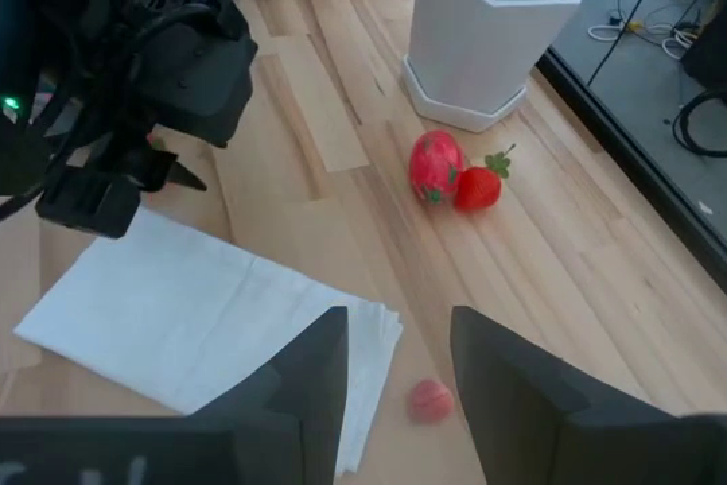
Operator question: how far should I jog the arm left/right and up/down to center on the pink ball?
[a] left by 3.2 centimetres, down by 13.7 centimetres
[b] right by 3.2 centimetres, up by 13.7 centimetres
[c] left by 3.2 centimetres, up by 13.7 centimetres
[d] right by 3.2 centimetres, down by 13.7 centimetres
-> d
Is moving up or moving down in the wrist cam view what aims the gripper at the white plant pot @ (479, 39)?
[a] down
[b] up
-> b
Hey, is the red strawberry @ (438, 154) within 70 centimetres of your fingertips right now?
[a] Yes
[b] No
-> a
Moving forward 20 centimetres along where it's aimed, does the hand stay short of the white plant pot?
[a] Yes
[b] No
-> a
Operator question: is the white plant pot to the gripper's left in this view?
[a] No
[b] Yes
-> a
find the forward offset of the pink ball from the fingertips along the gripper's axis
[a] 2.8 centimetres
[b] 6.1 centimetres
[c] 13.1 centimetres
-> c
